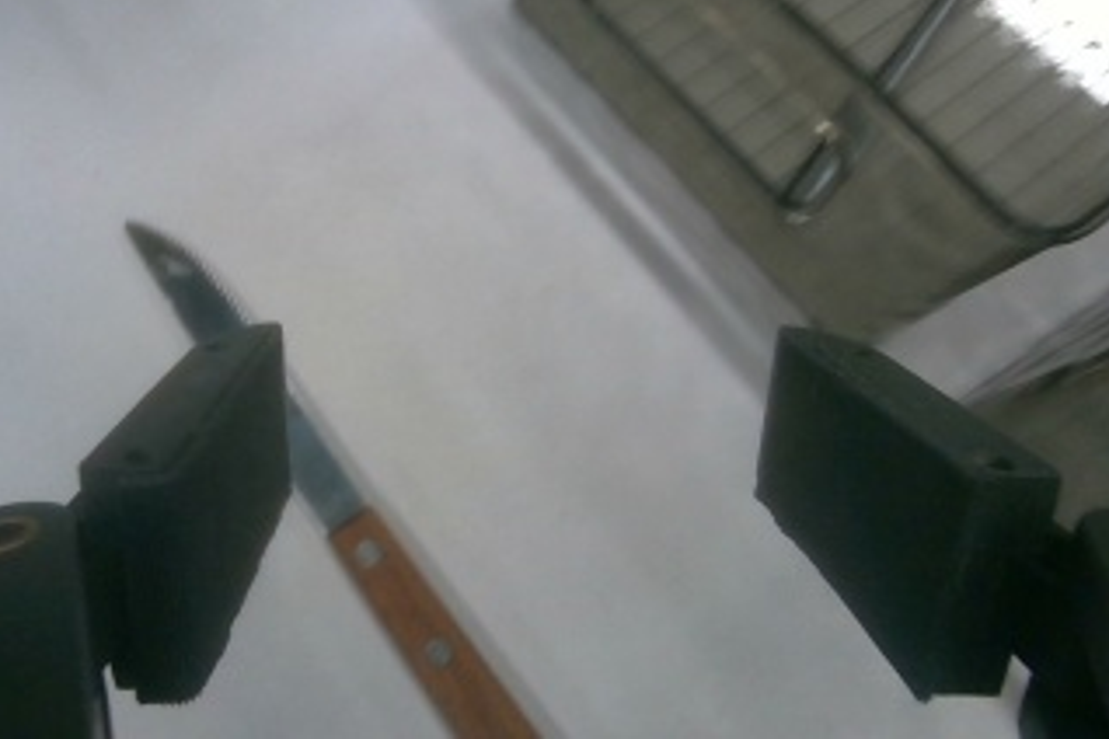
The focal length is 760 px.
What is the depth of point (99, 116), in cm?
23.1
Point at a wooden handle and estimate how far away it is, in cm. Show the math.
Location: (469, 695)
Edge pixels: (402, 656), (452, 619)
Span in pixels = sqrt((452 - 402)^2 + (656 - 619)^2) = 62 px
Actual span: about 1.5 cm
Distance from the camera = focal length * actual span / span in pixels = 760 * 1.5 / 62 = 18.4 cm
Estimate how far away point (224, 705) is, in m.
0.18
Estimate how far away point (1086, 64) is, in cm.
22.2
